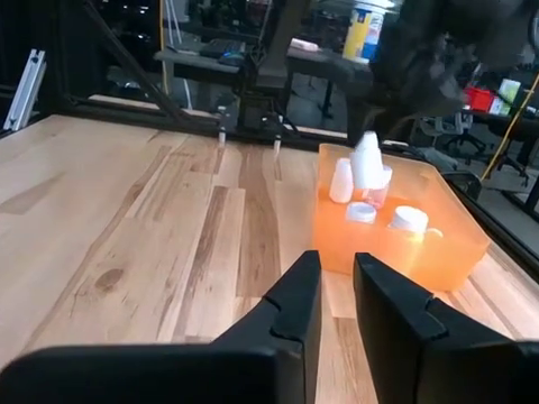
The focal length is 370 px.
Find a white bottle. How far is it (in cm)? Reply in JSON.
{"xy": [341, 183], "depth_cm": 52.3}
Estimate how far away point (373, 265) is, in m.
0.095
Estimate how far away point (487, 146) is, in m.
3.450
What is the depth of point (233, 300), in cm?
32.4
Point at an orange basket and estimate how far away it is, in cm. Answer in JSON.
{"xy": [434, 257], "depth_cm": 37.3}
